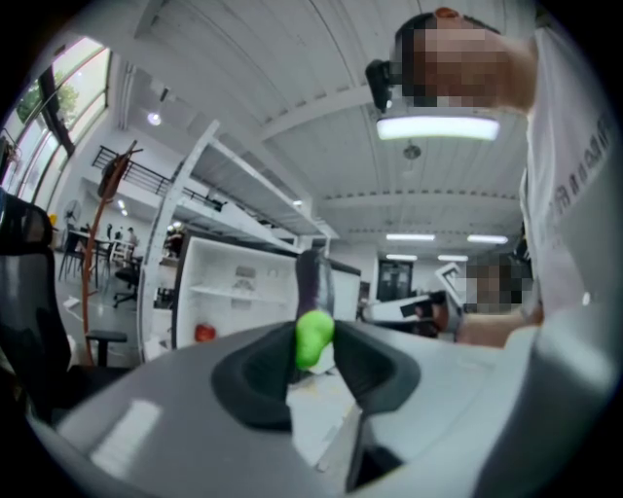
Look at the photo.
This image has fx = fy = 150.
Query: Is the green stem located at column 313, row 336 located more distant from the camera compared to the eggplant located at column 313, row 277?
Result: No.
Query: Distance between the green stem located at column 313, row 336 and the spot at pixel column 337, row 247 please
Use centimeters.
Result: 533 centimetres.
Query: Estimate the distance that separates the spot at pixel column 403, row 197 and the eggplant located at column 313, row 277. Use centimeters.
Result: 295 centimetres.
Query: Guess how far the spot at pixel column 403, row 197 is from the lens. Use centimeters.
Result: 237 centimetres.
